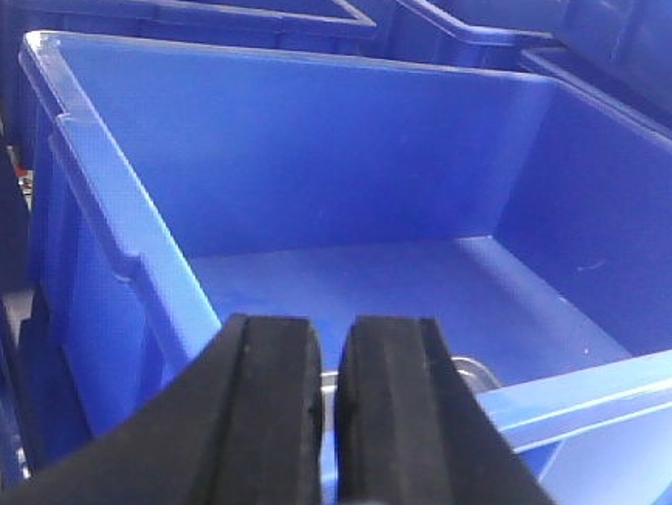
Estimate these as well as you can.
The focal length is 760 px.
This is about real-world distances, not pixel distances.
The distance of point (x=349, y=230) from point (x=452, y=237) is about 0.122 metres.
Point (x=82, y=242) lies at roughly 0.410 metres from the camera.
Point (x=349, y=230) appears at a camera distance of 0.661 metres.
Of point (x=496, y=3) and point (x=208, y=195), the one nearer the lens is point (x=208, y=195).
